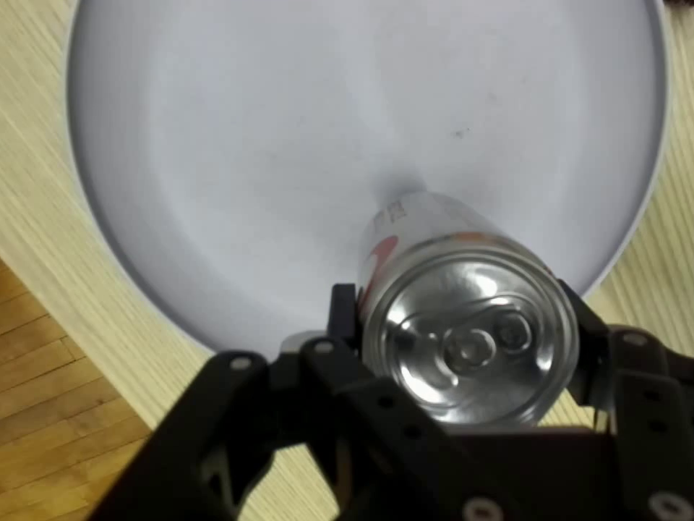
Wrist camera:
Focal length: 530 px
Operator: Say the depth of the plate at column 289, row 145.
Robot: roughly 0.248 m
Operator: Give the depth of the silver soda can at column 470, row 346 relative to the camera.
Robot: roughly 0.142 m
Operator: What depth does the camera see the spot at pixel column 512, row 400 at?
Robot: roughly 0.143 m
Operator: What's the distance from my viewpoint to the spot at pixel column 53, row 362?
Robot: roughly 1.141 m
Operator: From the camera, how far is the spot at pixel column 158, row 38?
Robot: roughly 0.228 m
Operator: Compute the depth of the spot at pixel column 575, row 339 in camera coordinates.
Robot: roughly 0.138 m
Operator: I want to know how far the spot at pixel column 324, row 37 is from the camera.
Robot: roughly 0.231 m
